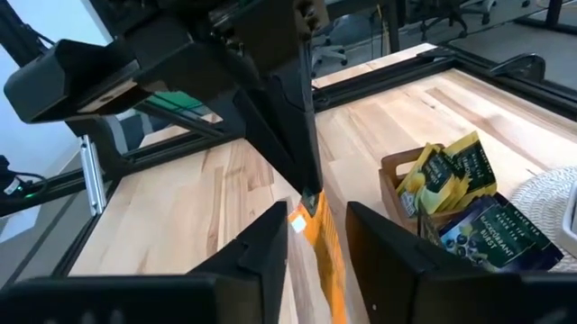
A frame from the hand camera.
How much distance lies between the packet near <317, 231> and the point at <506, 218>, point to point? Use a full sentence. The packet near <317, 231> and the point at <506, 218> are 0.192 m apart.
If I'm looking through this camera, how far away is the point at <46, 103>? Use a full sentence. From where the picture was taken, the point at <46, 103> is about 0.112 m away.
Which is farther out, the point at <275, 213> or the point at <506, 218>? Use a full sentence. When the point at <275, 213> and the point at <506, 218> are compared by camera distance, the farther is the point at <506, 218>.
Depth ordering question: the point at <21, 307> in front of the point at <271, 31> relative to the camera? yes
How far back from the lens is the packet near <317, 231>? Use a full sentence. Relative to the camera, the packet near <317, 231> sits at a depth of 0.111 m.
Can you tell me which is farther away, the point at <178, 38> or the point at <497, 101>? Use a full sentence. Out of the point at <178, 38> and the point at <497, 101>, the one further from the camera is the point at <497, 101>.
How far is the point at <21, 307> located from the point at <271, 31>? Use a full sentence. distance from the point at <21, 307> to the point at <271, 31> is roughly 0.092 m
